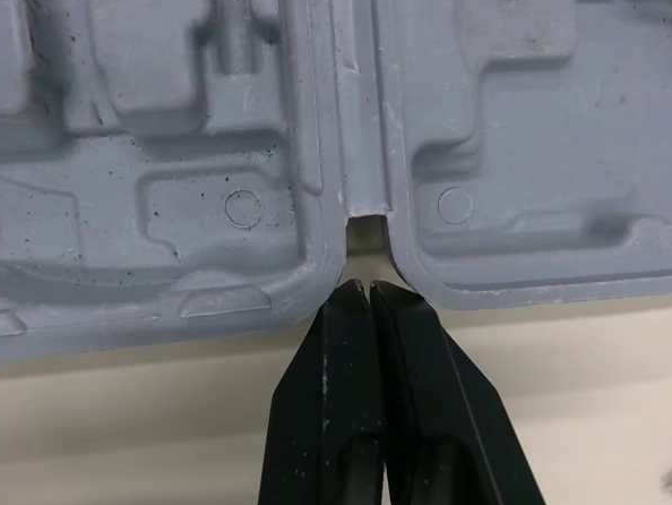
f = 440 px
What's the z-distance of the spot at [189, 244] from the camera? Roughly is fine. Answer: The spot at [189, 244] sits about 10 cm away.
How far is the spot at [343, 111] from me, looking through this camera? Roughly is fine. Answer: It's 8 cm away.
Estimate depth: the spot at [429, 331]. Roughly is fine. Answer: 8 cm or so.
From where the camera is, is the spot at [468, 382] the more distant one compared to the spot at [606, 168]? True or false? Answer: False.
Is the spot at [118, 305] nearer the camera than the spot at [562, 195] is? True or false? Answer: True.
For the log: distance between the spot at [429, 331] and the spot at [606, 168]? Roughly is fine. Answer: It's about 7 cm.
